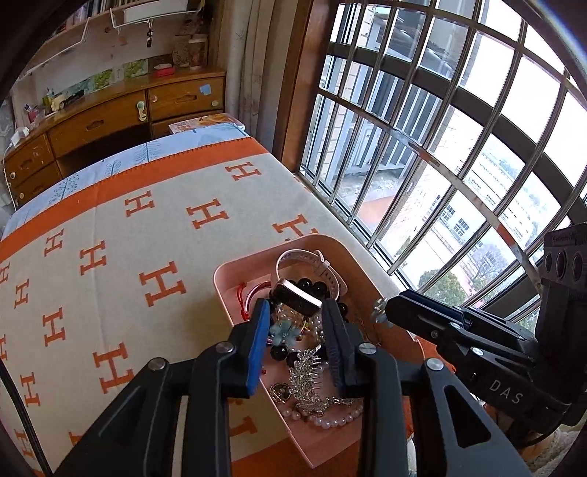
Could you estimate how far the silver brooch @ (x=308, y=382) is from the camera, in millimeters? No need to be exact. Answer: 161 mm
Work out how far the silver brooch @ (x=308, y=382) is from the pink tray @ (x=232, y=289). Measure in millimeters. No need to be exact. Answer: 114 mm
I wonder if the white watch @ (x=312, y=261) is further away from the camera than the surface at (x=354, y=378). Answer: yes
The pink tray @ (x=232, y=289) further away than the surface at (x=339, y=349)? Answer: yes
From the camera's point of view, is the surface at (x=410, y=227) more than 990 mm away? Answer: no
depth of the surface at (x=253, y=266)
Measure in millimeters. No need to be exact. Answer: 210 mm
